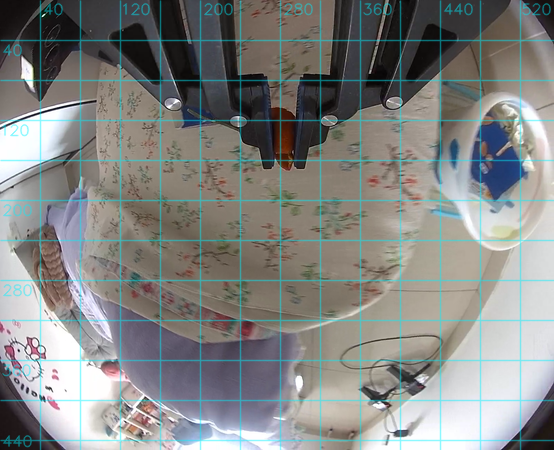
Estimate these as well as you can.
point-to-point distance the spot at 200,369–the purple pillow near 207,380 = 1.4 cm
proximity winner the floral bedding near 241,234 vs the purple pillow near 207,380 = The purple pillow
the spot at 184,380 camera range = 15.6 cm
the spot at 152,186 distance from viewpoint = 30.6 cm
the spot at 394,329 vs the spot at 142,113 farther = The spot at 394,329
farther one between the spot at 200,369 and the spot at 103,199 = The spot at 103,199
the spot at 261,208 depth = 24.6 cm
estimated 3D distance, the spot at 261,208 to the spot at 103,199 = 32.9 cm
